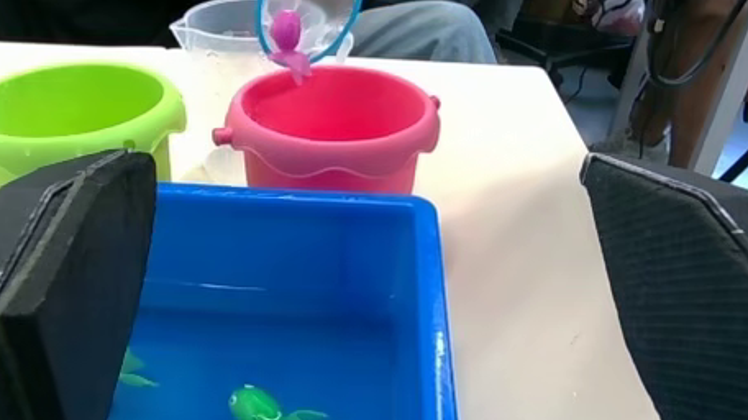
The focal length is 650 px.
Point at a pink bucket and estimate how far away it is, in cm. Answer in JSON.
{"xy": [353, 128], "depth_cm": 41.4}
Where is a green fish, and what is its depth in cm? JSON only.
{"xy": [258, 412], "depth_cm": 25.1}
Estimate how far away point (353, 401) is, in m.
0.28
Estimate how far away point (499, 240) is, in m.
0.41
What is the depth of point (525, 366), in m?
0.31
